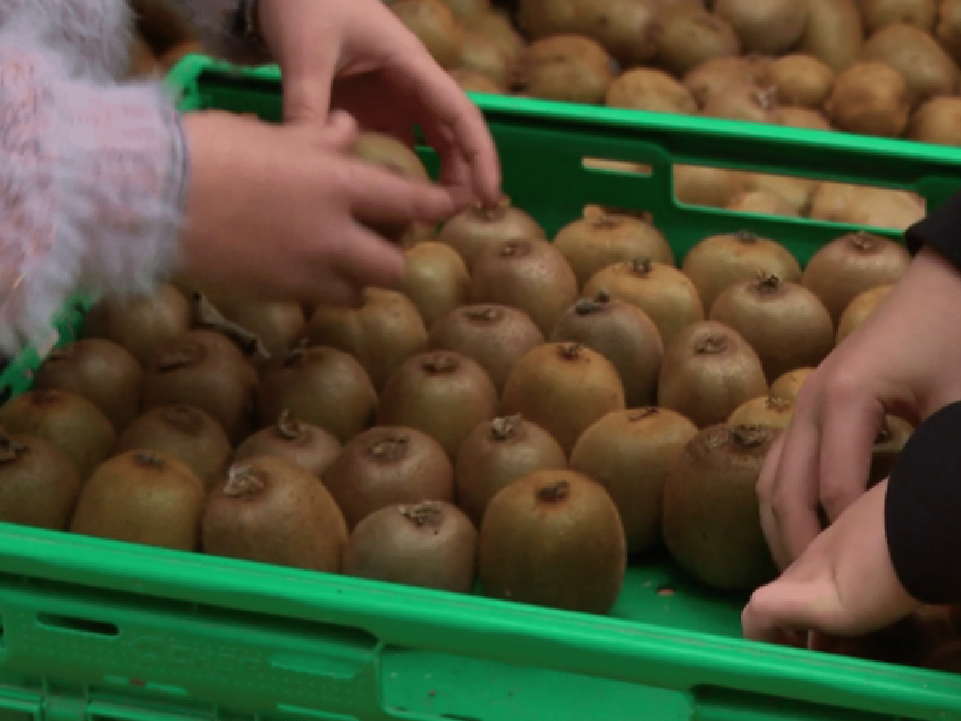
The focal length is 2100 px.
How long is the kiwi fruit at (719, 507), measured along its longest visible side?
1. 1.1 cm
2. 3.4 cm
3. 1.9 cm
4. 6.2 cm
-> 4
